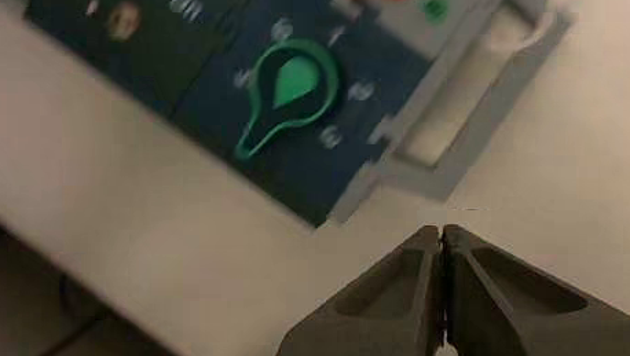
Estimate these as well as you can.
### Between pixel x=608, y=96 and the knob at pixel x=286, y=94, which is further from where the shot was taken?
pixel x=608, y=96

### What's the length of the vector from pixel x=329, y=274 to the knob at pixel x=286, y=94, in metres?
0.159

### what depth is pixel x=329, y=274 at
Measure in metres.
0.407

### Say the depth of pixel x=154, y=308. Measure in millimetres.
440

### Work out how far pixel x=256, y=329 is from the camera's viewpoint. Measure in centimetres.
42.3

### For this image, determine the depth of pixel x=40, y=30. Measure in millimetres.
341

